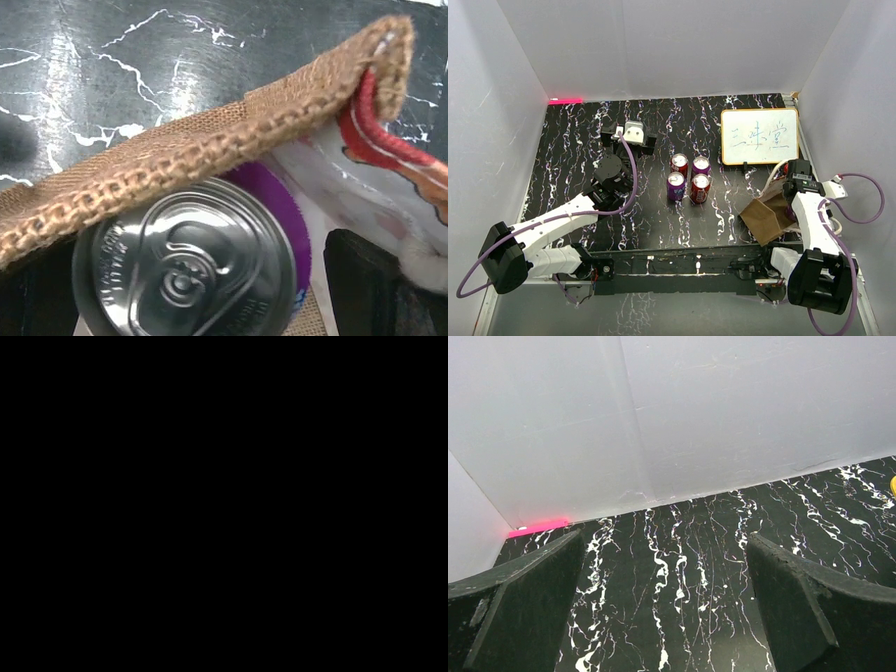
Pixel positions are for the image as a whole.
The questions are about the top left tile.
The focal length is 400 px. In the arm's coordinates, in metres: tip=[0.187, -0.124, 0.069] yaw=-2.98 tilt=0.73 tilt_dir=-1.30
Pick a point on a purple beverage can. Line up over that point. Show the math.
Purple beverage can: pixel (185, 279)
Going straight down, the gripper lands at: (209, 236)
Offset right in the picture ≈ 0.002 m
Offset up in the picture ≈ 0.006 m (as if seen from straight overhead; perspective puts the point's pixel below the landing spot)
Picture right, in the arm's axes = (cos(yaw), sin(yaw)) = (cos(-2.98), sin(-2.98)) = (-0.987, -0.161)
Picture up, in the arm's axes = (-sin(yaw), cos(yaw)) = (0.161, -0.987)
Move = offset right · picture right + offset up · picture up = 0.002 · (-0.987, -0.161) + 0.006 · (0.161, -0.987) = (-0.001, -0.006) m
Goal = tip + move = (0.187, -0.124) + (-0.001, -0.006) = (0.186, -0.130) m
Distance to move = √((-0.001)² + (-0.006)²) = 0.006 m
Lined up already (within 0.02 m)? 0.006 < 0.02, so yes
